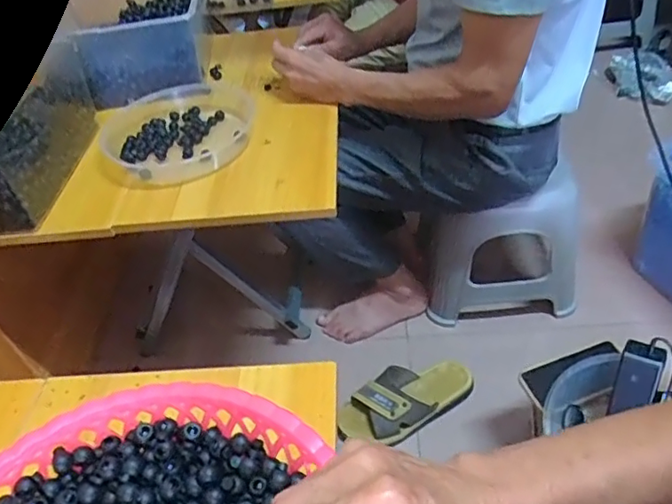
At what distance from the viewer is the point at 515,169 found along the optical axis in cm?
85.7

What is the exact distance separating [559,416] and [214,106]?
2.423 feet

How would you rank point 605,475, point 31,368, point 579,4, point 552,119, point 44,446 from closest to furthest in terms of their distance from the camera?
point 605,475 < point 44,446 < point 579,4 < point 552,119 < point 31,368

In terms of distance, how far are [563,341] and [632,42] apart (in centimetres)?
134.6

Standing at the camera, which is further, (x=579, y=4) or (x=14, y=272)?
(x=14, y=272)

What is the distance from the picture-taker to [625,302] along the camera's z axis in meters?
1.115

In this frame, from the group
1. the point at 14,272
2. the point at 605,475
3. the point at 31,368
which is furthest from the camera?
the point at 14,272

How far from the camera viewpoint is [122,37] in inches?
34.91

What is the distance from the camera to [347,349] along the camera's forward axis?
46.57 inches

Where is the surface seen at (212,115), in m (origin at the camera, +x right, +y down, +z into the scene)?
(-0.199, -0.219, 0.895)

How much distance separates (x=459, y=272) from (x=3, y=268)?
3.003 ft

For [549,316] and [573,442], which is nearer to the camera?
[573,442]

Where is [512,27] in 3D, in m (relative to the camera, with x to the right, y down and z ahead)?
(0.219, -0.279, 0.688)

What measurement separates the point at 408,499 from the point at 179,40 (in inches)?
33.77

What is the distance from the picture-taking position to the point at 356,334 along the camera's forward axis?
1.172m

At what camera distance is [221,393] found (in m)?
0.412

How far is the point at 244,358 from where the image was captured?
1.259 meters

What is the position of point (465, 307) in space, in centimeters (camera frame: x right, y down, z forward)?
(27.1, 11.6, 116.0)

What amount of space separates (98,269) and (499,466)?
103.6cm

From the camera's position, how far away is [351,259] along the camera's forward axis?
1.077m

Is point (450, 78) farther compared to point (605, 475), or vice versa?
point (450, 78)

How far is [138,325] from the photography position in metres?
1.231

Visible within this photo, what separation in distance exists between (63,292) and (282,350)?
476 millimetres
